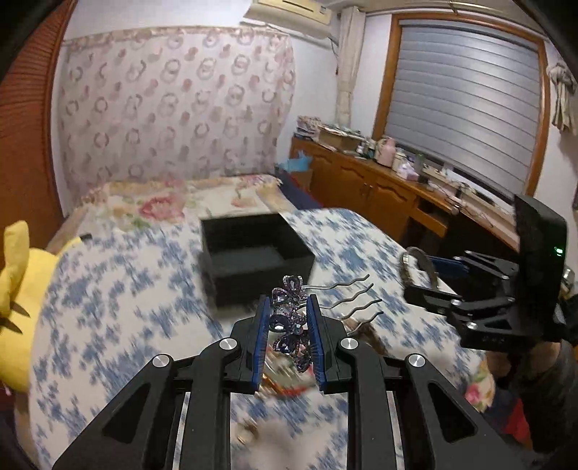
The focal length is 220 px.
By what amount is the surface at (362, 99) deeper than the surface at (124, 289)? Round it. Estimated 1.5 metres.
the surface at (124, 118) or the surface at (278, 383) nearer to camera The surface at (278, 383) sits closer.
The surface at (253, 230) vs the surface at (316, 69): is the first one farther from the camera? nope
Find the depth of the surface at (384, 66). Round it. Looks like 1.4 metres.
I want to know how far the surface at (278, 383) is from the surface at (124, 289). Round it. 0.2 metres or so.
